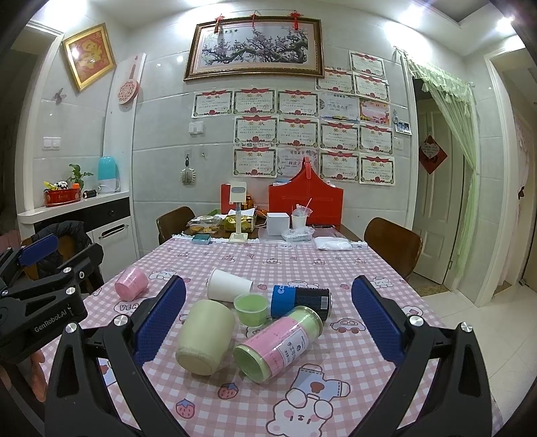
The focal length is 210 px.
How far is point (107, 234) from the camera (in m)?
1.100
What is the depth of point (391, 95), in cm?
110.9
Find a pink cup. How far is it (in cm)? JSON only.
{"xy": [131, 285], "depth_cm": 36.9}
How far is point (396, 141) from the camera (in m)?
1.183
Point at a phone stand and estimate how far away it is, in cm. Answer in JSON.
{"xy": [239, 215], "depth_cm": 83.4}
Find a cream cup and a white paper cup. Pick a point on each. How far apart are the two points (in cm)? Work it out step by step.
Cream cup: at (205, 336), depth ~ 23.8 cm
White paper cup: at (228, 289), depth ~ 40.1 cm
Difference across the image ~ 1.4 cm
Depth difference = 40.1 - 23.8 = 16.3 cm
Total distance = sqrt(difference across the image**2 + depth difference**2) = sqrt(1.4**2 + 16.3**2) = 16.4 cm
